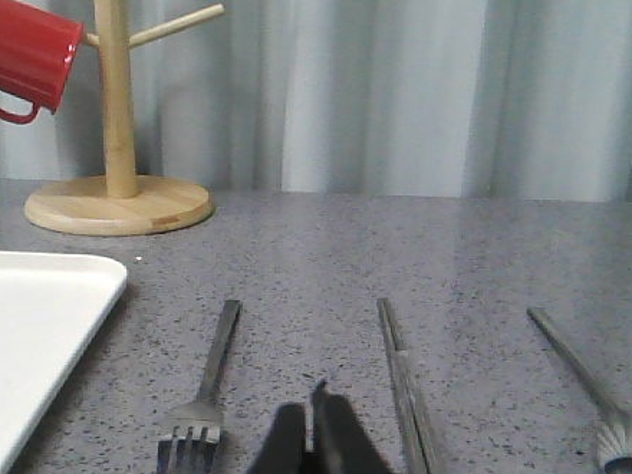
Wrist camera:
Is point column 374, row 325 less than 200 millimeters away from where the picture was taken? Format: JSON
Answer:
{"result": false}
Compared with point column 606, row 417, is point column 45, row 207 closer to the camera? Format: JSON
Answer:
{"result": false}
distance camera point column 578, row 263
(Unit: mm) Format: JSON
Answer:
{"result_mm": 519}
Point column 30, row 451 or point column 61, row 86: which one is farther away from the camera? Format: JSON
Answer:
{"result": "point column 61, row 86"}
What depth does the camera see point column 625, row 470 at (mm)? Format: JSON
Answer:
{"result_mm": 283}
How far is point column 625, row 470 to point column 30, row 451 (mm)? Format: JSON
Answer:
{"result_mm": 237}
